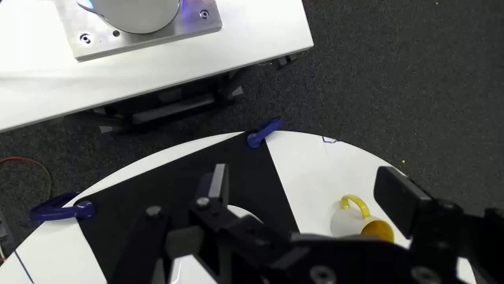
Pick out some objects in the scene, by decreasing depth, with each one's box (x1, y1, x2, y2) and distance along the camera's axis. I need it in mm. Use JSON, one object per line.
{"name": "black mat", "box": [80, 134, 298, 280], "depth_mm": 546}
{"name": "white and yellow mug", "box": [330, 195, 394, 242], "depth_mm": 542}
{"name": "blue clamp", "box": [247, 117, 284, 148], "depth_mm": 532}
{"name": "blue clamp", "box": [30, 192, 95, 221], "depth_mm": 453}

